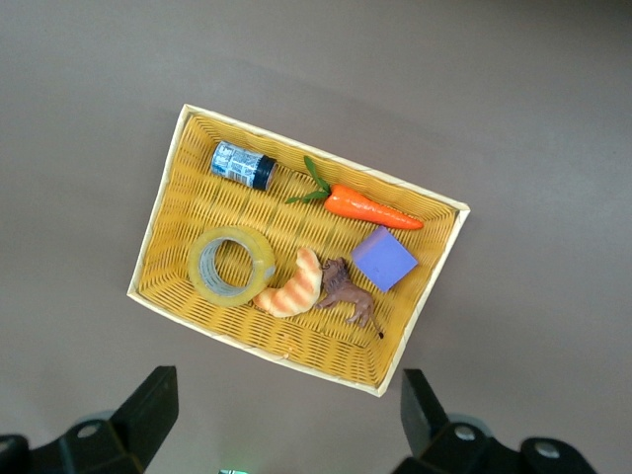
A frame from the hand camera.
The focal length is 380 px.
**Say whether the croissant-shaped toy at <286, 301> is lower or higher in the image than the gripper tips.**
Higher.

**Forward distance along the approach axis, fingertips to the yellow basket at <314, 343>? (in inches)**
15.4 in.

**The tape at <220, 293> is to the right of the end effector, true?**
No.

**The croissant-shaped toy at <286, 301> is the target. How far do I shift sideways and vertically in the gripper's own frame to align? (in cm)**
Left 3.1 cm, down 7.4 cm.

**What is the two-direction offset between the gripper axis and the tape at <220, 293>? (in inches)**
Left 4.8 in, down 2.3 in.

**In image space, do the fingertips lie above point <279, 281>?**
No.

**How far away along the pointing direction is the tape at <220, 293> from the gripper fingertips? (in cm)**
36.3 cm.

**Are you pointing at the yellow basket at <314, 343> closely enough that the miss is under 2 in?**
No.

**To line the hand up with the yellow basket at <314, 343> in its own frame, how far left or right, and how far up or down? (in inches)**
Right 0.3 in, down 5.6 in.

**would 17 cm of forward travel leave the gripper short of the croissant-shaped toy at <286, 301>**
Yes.

